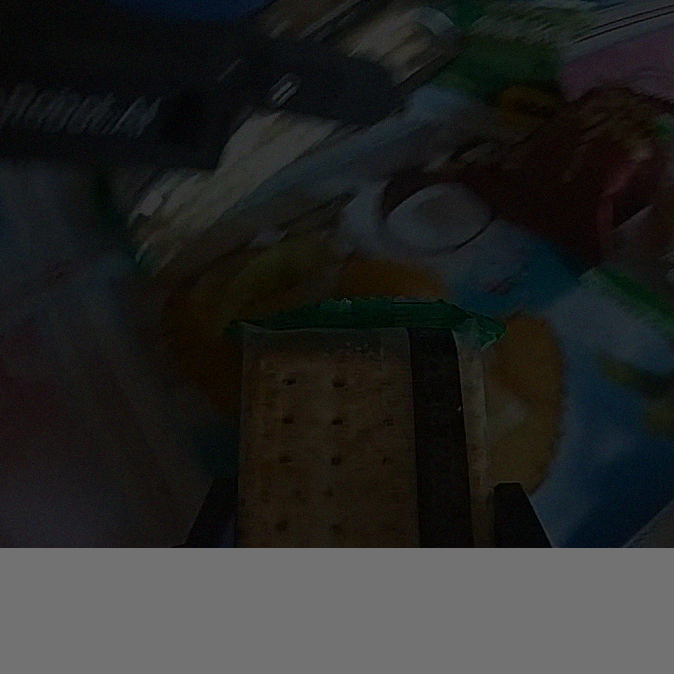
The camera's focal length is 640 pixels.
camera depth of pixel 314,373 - 0.122 meters.
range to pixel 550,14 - 0.184 meters.
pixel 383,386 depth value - 0.120 meters.
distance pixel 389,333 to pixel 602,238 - 0.060 meters.
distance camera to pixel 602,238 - 0.146 meters.
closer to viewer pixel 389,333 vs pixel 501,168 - Pixel 389,333.
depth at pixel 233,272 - 0.166 meters.
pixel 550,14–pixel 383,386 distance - 0.136 meters.
